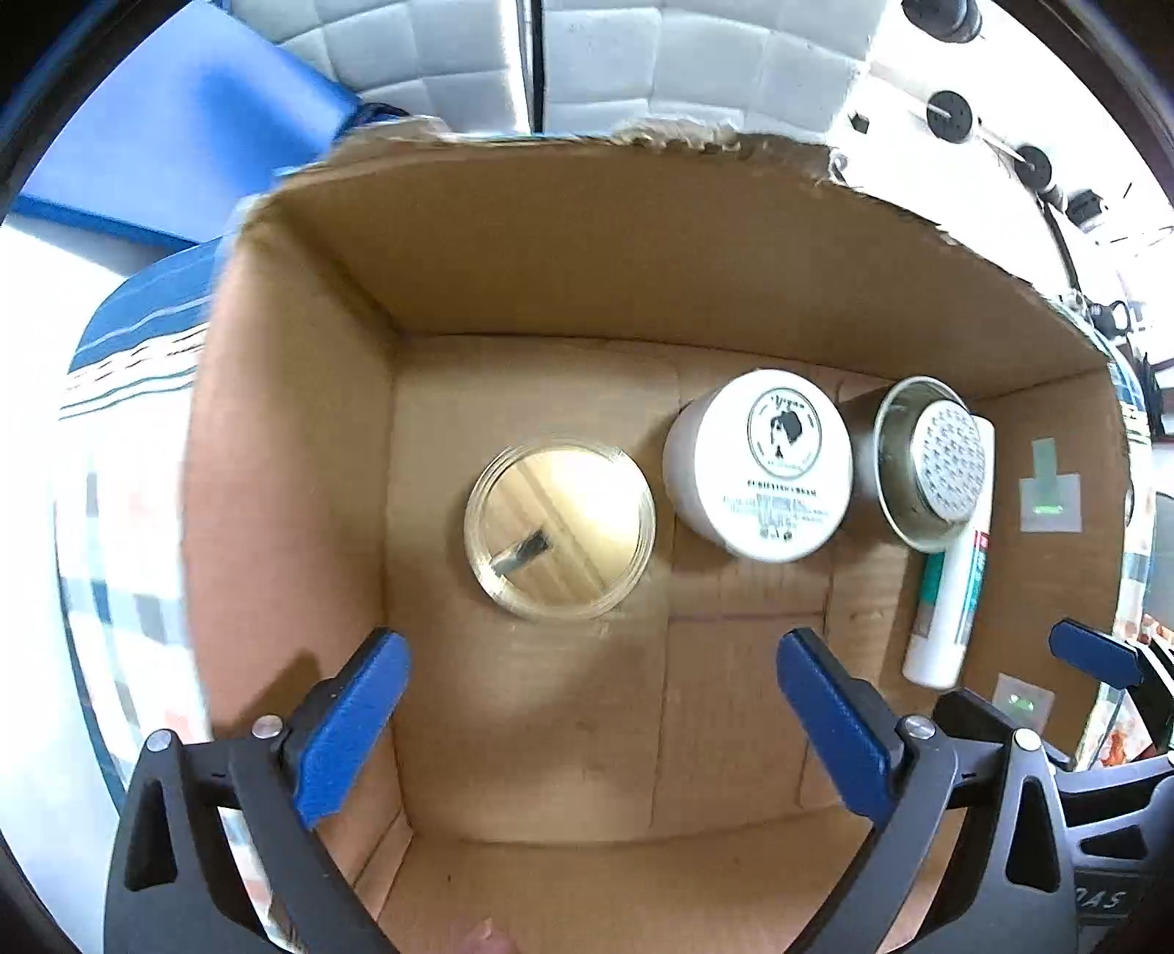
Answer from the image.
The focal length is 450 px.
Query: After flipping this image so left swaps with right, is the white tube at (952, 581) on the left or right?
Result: Left.
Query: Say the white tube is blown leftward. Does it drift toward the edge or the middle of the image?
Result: The middle.
